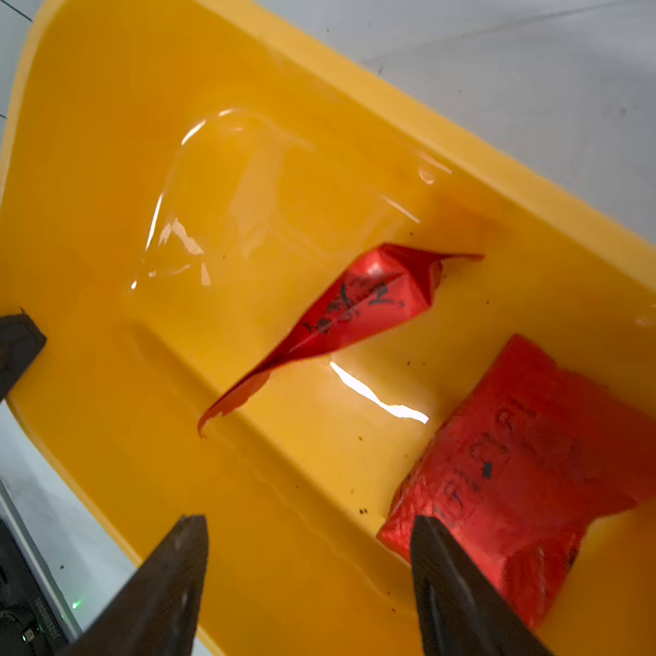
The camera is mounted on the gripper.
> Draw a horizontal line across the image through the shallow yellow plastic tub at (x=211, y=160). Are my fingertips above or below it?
below
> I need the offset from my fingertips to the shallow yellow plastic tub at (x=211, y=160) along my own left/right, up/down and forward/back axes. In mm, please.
left 49 mm, up 76 mm, forward 124 mm
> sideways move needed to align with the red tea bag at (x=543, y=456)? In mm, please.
right 71 mm
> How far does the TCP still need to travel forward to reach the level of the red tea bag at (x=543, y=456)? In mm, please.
23 mm
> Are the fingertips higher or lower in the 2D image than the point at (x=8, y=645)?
higher
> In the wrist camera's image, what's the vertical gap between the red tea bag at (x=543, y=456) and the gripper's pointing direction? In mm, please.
up 4 mm
